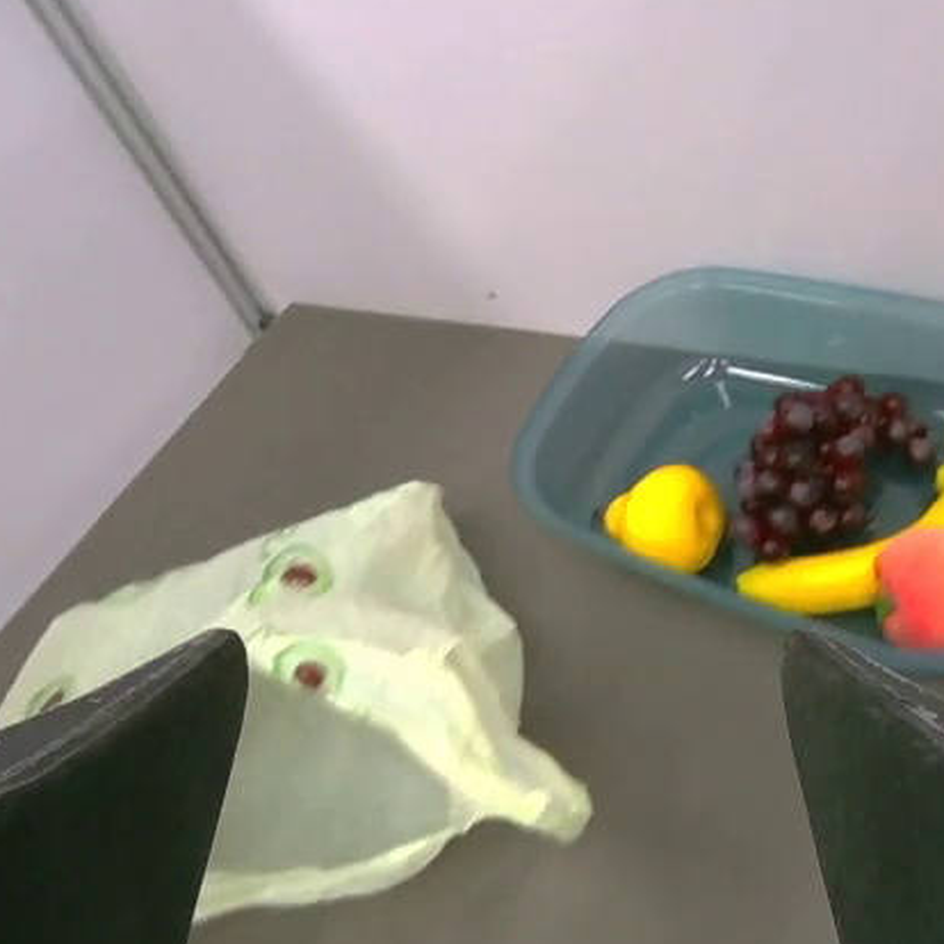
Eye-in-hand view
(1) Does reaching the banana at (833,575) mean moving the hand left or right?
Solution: right
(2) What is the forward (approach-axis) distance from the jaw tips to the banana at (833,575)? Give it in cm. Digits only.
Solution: 24.7
